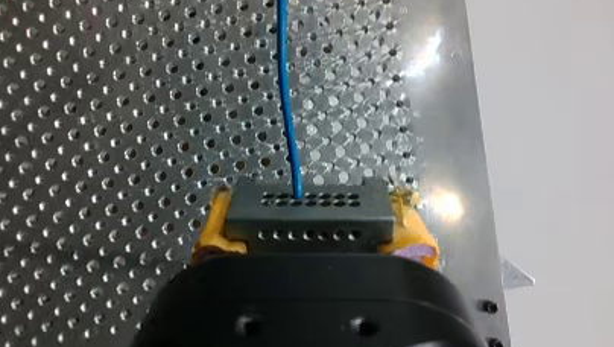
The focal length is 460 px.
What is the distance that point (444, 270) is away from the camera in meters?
0.371

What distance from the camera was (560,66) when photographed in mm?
396

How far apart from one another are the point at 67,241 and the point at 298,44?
0.237m

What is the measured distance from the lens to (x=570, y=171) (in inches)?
15.53

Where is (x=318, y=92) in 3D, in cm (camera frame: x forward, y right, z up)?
(37.4, 0.9, 6.6)

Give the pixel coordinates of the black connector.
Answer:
[307,227]

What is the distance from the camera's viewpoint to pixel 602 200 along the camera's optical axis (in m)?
0.396

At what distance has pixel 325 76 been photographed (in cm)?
37.4

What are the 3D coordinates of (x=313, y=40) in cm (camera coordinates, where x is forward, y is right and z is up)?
(37.5, 0.6, 10.8)

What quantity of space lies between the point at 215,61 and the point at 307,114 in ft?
0.276

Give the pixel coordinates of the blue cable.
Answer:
(286,89)

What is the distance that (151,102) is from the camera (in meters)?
0.364

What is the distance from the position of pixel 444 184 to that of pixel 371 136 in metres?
0.072

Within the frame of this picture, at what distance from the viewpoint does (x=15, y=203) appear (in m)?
0.356

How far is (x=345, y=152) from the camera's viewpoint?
37.3 centimetres

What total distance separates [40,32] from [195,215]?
0.186 metres
